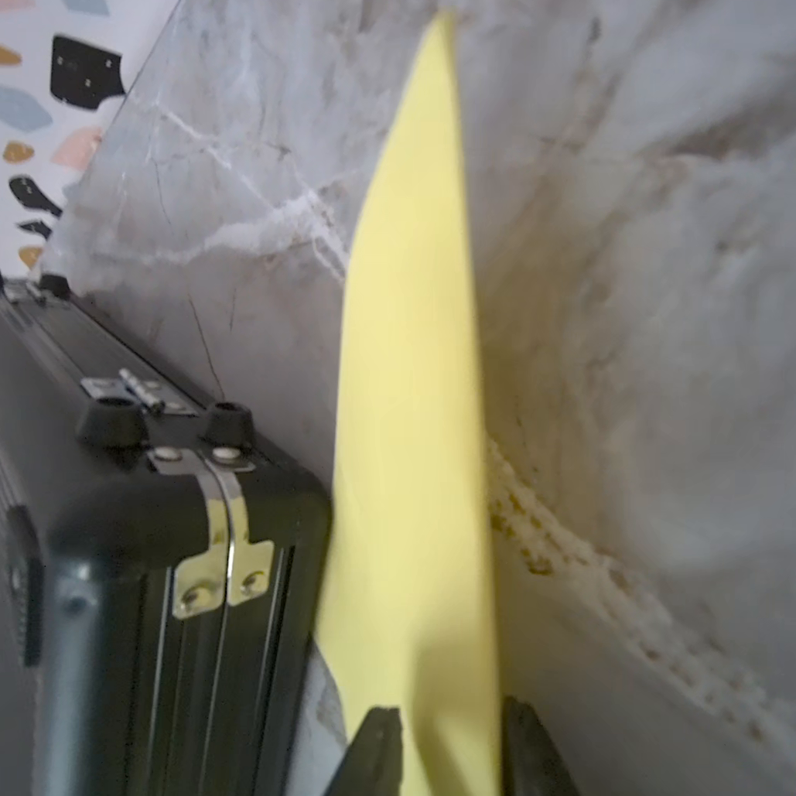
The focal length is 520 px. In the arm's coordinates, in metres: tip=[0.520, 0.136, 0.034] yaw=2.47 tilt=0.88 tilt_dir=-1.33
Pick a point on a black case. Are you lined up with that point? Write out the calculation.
Black case: at (105, 585)
Spot straight below the gripper: (455, 732)
Gap right in the image: about -0.054 m
Gap up in the image: about 0.023 m
Image right, in the arm's axes = (cos(yaw), sin(yaw)) = (cos(2.47), sin(2.47)) = (-0.783, 0.622)
Image up, in the arm's axes = (-sin(yaw), cos(yaw)) = (-0.622, -0.783)
Move = gap right * image right + gap up * image up = -0.054 * (-0.783, 0.622) + 0.023 * (-0.622, -0.783) = (0.028, -0.052) m
New position = tip + move = (0.520, 0.136) + (0.028, -0.052) = (0.548, 0.084) m
Length of the move = sqrt(0.028^2 + (-0.052)^2) = 0.059 m
Lined up (within 0.02 m)? 0.059 >= 0.02, so no
